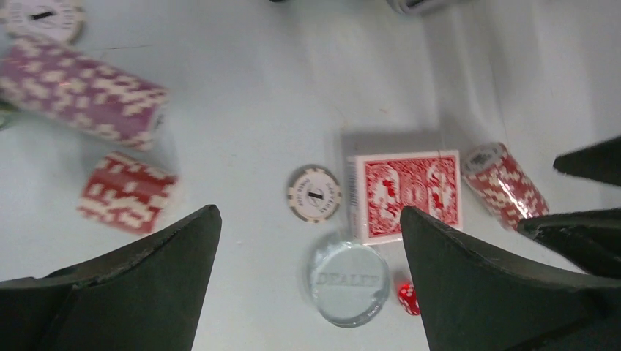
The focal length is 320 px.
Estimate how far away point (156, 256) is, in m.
0.09
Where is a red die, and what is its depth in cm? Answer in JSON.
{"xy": [408, 300], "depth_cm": 24.5}
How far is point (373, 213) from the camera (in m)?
0.23
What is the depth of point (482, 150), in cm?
26.1
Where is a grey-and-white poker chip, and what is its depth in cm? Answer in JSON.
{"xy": [313, 197], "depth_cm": 23.0}
